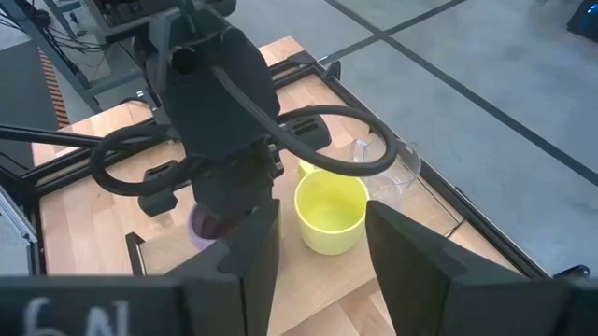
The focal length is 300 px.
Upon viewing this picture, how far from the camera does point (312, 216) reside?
0.428m

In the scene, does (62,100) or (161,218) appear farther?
(62,100)

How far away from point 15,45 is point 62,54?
55.77 inches

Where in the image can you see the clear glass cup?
[394,182]

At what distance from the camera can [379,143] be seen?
1.678 ft

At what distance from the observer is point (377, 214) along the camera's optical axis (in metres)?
0.096

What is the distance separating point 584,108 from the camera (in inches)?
69.85

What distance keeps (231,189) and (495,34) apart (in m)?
2.672

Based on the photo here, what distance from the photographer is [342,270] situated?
15.59 inches

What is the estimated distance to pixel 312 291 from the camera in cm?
38.4

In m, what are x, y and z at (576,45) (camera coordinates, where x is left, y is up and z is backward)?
(-1.940, 0.853, -2.091)

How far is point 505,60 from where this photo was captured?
2042mm

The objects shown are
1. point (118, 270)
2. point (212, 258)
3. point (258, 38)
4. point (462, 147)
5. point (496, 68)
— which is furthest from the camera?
point (258, 38)

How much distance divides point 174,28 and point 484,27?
274.2cm

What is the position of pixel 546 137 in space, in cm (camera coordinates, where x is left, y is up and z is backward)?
(-138.6, 17.0, -167.5)

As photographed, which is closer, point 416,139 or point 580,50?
point 416,139

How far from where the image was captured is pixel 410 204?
43.5cm

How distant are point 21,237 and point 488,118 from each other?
6.852 ft
